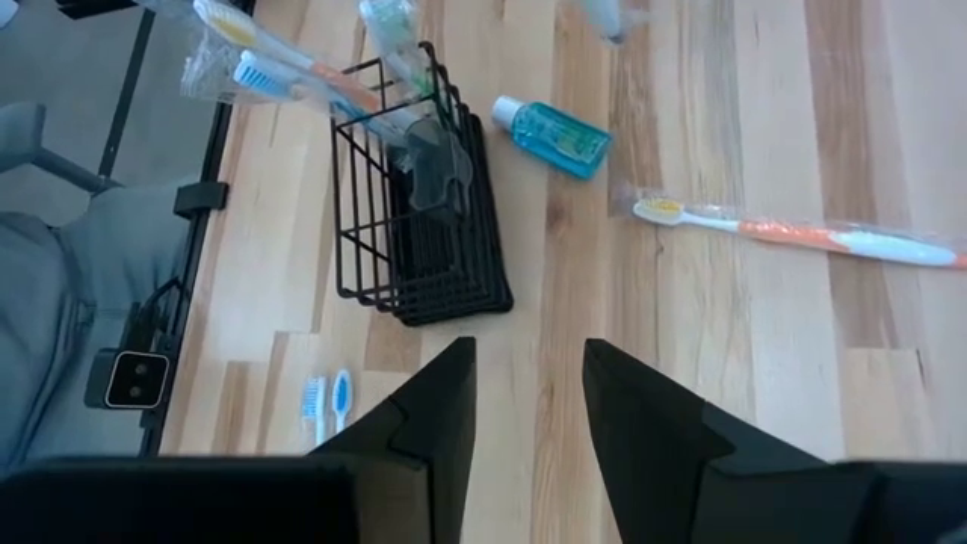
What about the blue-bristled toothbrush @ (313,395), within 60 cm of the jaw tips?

yes

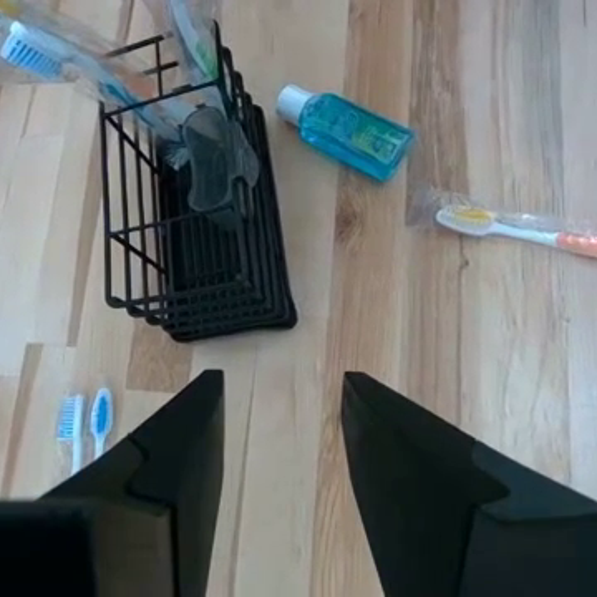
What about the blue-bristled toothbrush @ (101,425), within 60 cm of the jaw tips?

yes

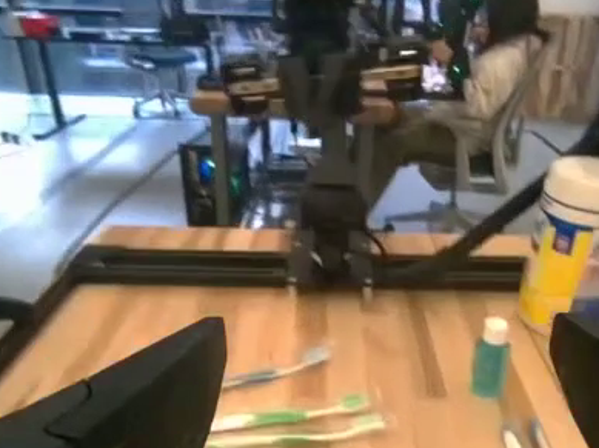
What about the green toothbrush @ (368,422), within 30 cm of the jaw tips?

no

